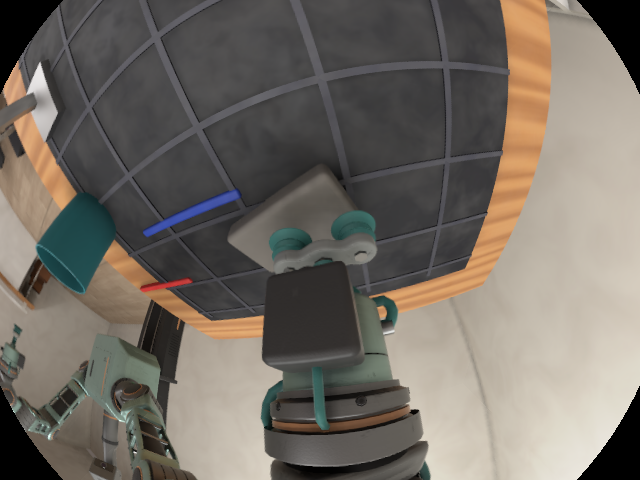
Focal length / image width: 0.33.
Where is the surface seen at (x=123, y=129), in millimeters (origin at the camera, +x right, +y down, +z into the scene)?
(-177, -99, 113)

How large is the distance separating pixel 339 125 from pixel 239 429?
2326 mm

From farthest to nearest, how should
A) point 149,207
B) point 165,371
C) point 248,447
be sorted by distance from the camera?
point 248,447
point 165,371
point 149,207

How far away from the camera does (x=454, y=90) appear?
0.389 ft

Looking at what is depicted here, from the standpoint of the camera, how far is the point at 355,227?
133 mm

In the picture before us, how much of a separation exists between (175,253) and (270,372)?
1.939 meters

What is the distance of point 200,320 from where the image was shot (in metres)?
0.395

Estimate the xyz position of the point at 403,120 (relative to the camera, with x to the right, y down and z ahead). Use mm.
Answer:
(67, -96, 142)

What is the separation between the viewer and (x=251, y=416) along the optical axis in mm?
1404

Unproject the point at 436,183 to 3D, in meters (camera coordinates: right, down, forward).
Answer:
(0.118, -0.057, 0.186)

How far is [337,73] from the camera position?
0.374ft

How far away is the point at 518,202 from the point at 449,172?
0.572 ft

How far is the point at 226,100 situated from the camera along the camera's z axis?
0.397 ft

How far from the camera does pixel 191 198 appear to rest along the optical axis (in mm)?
178

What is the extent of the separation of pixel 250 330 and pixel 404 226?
39.5cm

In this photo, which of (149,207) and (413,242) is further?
(413,242)

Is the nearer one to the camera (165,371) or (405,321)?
(165,371)

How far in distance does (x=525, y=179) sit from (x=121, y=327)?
506.2cm

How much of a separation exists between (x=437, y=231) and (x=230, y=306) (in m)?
0.340

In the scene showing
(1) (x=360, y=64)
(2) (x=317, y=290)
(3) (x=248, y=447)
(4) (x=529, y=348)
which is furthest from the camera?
(3) (x=248, y=447)

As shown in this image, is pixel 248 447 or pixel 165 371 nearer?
pixel 165 371

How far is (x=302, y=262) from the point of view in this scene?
135 mm

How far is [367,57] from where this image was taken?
10.6cm
